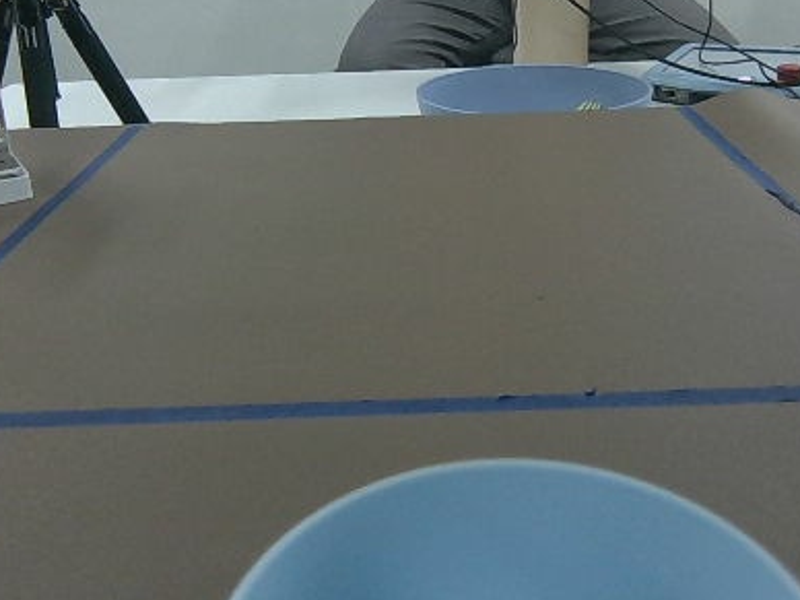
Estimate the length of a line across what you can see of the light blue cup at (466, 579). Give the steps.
Actual size: about 7.4 cm
Edge pixels: (244, 579), (792, 579)
Size in the image = 792 - 244 = 548 px
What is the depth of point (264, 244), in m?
0.48
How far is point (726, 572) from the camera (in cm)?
13.7
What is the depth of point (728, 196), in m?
0.52
